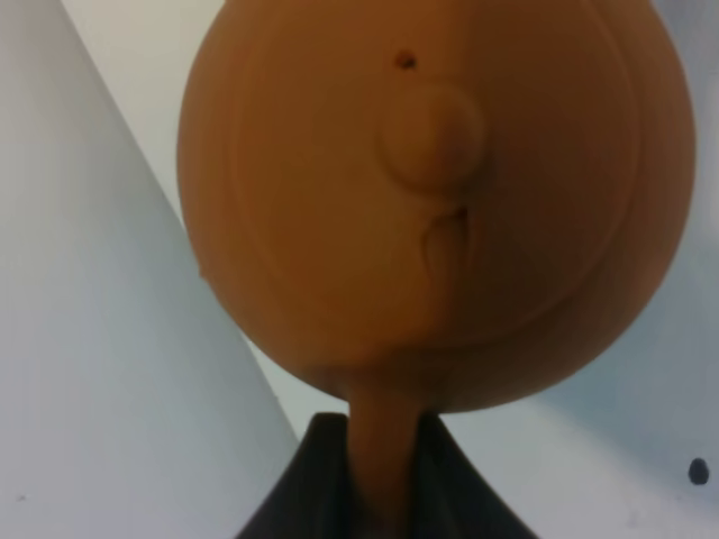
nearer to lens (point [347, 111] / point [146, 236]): point [347, 111]
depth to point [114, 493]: 0.353 m
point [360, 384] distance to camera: 0.094 m
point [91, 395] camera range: 0.353 m
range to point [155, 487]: 0.363 m
